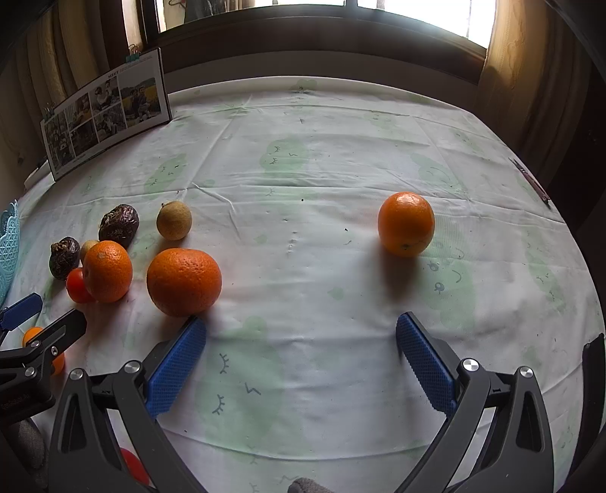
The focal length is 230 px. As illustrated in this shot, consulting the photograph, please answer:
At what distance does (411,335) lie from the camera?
93 mm

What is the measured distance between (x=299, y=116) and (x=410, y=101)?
23.2 centimetres

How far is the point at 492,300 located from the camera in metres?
0.114

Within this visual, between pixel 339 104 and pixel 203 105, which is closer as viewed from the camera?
pixel 339 104

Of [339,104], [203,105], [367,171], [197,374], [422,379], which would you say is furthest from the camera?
[203,105]

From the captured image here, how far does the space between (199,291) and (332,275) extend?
0.072 m

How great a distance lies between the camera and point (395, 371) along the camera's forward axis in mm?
97

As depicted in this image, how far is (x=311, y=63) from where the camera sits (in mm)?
500

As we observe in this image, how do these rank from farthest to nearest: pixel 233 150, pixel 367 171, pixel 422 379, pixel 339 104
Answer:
pixel 339 104, pixel 233 150, pixel 367 171, pixel 422 379

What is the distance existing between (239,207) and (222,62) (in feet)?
2.116

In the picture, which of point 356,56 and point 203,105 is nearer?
point 203,105

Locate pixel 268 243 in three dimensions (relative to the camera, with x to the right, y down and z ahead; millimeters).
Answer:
(-20, -4, 145)

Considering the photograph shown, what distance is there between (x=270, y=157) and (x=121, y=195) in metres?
0.165

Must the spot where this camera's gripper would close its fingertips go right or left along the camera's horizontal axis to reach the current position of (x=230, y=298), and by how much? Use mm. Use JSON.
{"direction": "left", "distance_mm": 40}

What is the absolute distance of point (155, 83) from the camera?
0.818 ft

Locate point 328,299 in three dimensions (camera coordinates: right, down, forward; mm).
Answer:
(15, 26, 122)

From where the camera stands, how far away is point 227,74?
52.2cm

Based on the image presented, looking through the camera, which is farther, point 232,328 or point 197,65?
point 197,65

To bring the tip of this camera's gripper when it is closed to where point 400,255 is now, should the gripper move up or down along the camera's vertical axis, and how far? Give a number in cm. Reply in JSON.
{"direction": "up", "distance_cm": 3.4}

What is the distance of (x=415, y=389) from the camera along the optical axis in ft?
0.297

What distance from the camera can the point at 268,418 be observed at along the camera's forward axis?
86 millimetres

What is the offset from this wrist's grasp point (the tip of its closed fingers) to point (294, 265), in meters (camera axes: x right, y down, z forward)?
(-0.005, -0.028, 0.006)

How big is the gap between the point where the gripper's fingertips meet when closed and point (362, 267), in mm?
44

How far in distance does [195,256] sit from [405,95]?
0.437m

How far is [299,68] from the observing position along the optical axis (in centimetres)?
51.2

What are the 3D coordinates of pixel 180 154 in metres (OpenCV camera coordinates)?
(-0.134, -0.107, 0.221)

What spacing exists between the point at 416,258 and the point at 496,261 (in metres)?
0.076
